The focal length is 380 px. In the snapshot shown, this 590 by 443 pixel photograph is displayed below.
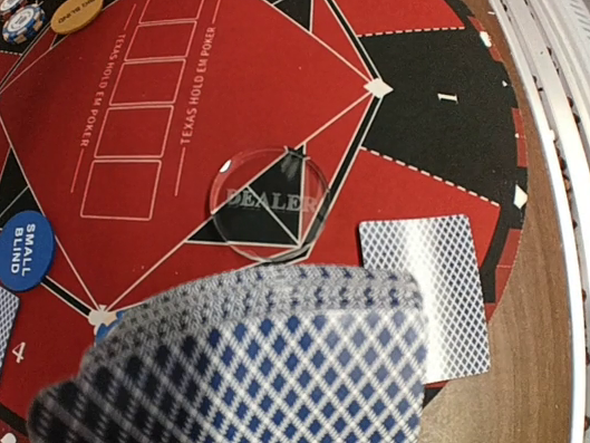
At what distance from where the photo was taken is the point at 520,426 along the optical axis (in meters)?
0.160

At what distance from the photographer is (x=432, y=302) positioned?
178mm

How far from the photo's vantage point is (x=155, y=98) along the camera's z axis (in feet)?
0.698

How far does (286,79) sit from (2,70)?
0.776 ft

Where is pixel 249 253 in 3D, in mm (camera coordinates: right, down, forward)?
(-22, 16, 182)

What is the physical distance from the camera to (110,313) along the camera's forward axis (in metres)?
0.175

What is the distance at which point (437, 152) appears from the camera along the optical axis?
204 mm

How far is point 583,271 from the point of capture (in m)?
0.187

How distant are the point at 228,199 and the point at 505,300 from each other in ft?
0.525

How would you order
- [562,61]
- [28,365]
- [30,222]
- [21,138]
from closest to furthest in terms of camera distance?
1. [28,365]
2. [30,222]
3. [21,138]
4. [562,61]

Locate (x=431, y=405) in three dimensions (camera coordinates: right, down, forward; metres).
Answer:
(0.069, 0.092, 0.165)

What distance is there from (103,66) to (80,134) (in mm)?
55

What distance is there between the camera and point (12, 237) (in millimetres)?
183

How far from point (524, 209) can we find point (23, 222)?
299 millimetres

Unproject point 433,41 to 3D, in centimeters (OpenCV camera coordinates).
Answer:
(9.6, -12.6, 23.0)

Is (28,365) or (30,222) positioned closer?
(28,365)

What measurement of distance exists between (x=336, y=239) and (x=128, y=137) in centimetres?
13.4

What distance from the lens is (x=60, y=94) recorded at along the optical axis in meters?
0.217

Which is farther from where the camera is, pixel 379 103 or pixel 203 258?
pixel 379 103

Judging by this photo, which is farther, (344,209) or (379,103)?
(379,103)

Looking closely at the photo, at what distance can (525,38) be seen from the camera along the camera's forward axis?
0.239 meters

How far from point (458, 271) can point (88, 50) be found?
284 millimetres

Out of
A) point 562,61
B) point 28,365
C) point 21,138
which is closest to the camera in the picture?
point 28,365
